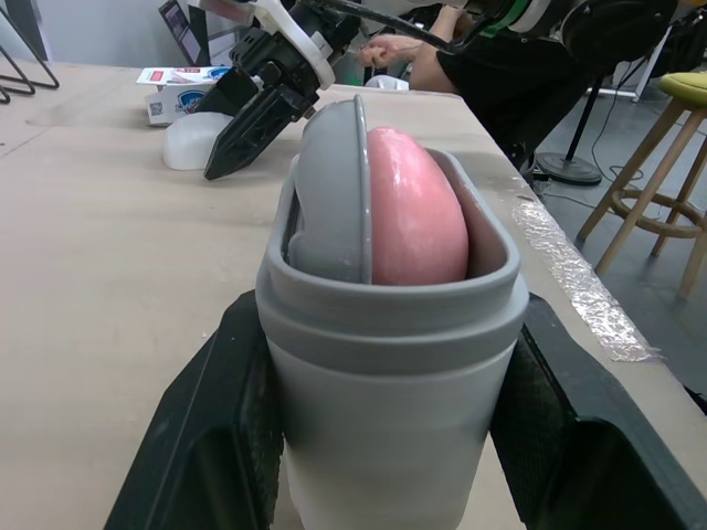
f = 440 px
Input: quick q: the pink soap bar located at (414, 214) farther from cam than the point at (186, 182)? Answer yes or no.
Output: No
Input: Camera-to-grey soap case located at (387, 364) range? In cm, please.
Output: 5.8 cm
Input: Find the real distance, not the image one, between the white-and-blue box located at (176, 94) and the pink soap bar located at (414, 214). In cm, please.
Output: 35.3 cm
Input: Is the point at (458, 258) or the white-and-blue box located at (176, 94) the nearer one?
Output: The point at (458, 258)
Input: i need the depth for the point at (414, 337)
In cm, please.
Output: 5.7 cm
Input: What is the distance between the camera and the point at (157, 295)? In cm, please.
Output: 20.1 cm
